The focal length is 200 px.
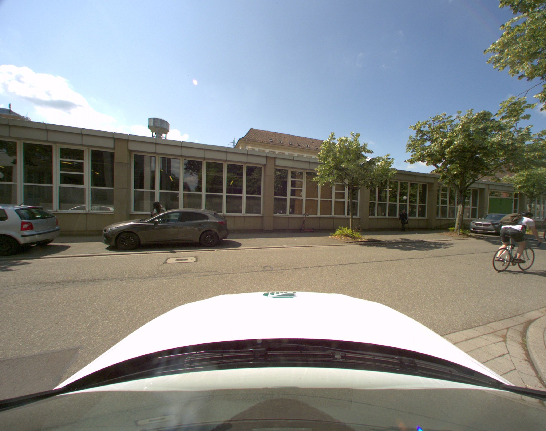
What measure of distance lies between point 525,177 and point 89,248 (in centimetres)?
2984

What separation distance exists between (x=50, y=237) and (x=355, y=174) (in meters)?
11.6

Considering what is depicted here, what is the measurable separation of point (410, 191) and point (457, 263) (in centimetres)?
1289

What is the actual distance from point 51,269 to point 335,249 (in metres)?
8.65

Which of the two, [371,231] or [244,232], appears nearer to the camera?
[244,232]

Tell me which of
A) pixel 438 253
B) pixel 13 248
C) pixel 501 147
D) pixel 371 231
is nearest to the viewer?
pixel 13 248

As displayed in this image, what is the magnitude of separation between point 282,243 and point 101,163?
10617mm

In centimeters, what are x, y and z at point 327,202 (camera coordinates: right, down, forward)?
(369, -84, 1476)

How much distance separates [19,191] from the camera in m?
9.05

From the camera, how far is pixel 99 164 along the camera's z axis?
10.9m

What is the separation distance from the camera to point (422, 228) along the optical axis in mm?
17890

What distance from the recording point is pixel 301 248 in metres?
8.54

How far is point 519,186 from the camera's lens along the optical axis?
1742cm

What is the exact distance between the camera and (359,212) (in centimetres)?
1556

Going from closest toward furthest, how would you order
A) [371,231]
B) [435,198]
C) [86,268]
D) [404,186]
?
1. [86,268]
2. [371,231]
3. [435,198]
4. [404,186]

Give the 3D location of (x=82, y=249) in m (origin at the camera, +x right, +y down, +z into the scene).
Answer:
(-6.74, 1.20, 7.09)

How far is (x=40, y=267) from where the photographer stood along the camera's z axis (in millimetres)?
5130

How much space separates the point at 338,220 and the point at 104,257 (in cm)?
1302

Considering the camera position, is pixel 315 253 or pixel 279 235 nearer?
pixel 315 253

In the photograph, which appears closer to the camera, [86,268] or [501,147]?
[86,268]

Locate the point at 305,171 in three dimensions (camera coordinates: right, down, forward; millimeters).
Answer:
(1977, -2876, 13955)

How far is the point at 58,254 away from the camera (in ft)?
20.9

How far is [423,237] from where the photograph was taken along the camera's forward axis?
13059 mm
